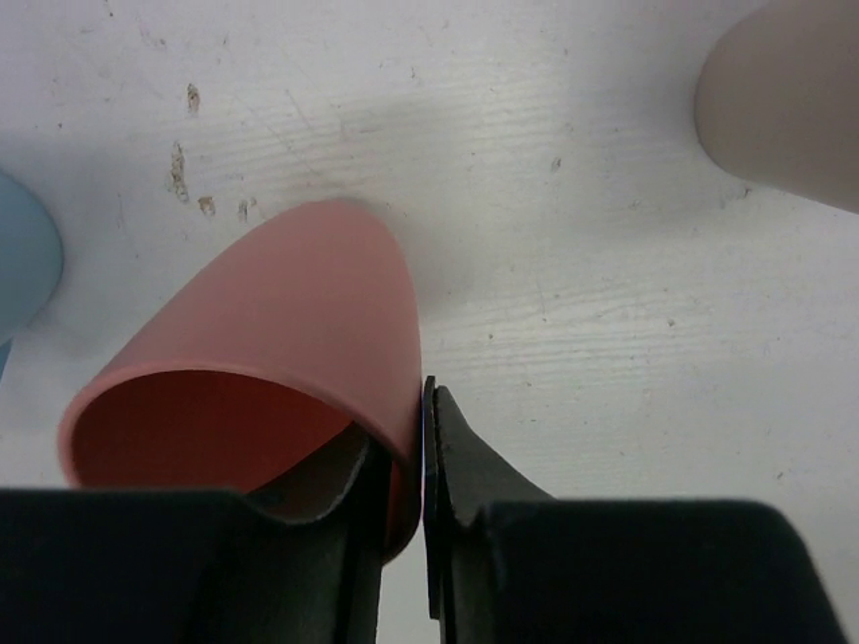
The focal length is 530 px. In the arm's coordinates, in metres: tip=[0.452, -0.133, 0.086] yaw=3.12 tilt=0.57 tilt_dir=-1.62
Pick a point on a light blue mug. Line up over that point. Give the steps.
Light blue mug: at (31, 247)
Where the gripper would land: (409, 412)
Gap right in the image: about -0.136 m
Gap up in the image: about 0.040 m
Image right, in the arm's axes = (cos(yaw), sin(yaw)) = (cos(3.12), sin(3.12)) = (-1.000, 0.022)
Image up, in the arm's axes = (-sin(yaw), cos(yaw)) = (-0.022, -1.000)
Move = gap right * image right + gap up * image up = -0.136 * (-1.000, 0.022) + 0.040 * (-0.022, -1.000) = (0.135, -0.043) m
Goal = tip + move = (0.452, -0.133) + (0.135, -0.043) = (0.587, -0.176) m
Length of the move = sqrt(0.135^2 + (-0.043)^2) = 0.142 m
Lined up before moving (within 0.02 m)? 0.142 >= 0.02, so no
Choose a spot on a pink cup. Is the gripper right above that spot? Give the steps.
Pink cup: at (287, 342)
Where the gripper would land: (409, 412)
Gap right in the image: about -0.023 m
Gap up in the image: about 0.033 m
Image right, in the arm's axes = (cos(yaw), sin(yaw)) = (cos(3.12), sin(3.12)) = (-1.000, 0.022)
Image up, in the arm's axes = (-sin(yaw), cos(yaw)) = (-0.022, -1.000)
Move = gap right * image right + gap up * image up = -0.023 * (-1.000, 0.022) + 0.033 * (-0.022, -1.000) = (0.022, -0.034) m
Goal = tip + move = (0.452, -0.133) + (0.022, -0.034) = (0.474, -0.167) m
Length of the move = sqrt(0.022^2 + (-0.034)^2) = 0.040 m
Lined up (within 0.02 m)? 0.040 >= 0.02, so no
